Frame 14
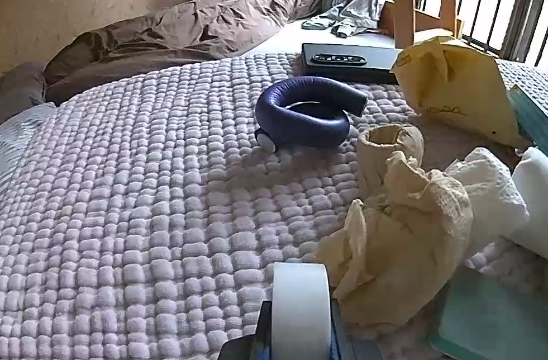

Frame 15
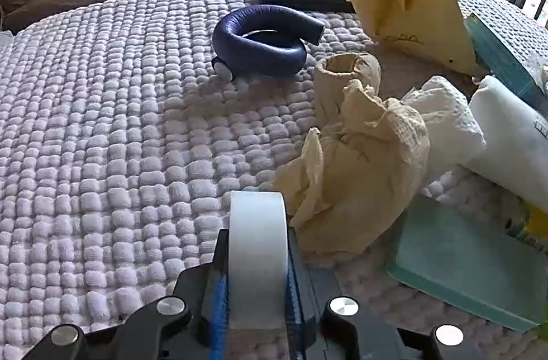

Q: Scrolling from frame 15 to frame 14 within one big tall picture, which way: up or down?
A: Up.
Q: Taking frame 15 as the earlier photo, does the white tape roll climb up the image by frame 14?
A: No.
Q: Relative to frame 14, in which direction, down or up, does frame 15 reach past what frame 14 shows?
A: Down.
